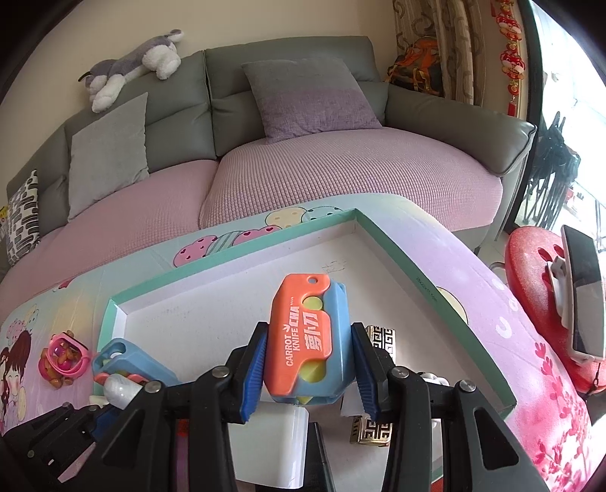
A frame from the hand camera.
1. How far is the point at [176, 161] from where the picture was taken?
69.2 cm
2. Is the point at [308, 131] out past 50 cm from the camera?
yes
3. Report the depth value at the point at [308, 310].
11.1 cm
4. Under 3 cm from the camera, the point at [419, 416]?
no
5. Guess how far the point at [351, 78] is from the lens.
65.3 cm
